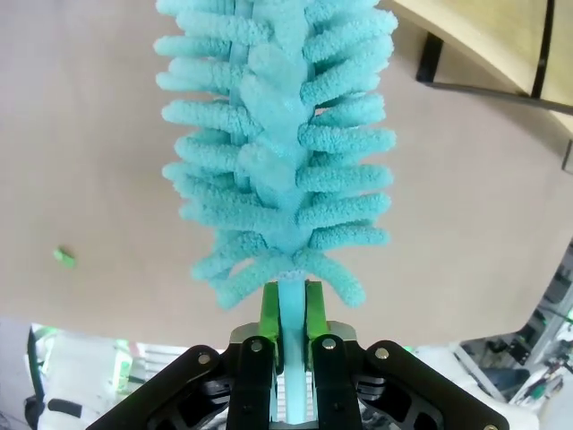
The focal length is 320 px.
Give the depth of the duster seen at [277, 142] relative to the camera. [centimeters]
about 8.6 centimeters

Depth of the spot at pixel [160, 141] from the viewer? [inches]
about 11.3 inches

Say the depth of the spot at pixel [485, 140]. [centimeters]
about 39.2 centimeters

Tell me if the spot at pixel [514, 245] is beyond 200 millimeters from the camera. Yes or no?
yes

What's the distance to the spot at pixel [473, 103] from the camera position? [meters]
about 0.360 meters

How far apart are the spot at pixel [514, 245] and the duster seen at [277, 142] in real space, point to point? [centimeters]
about 60.1 centimeters

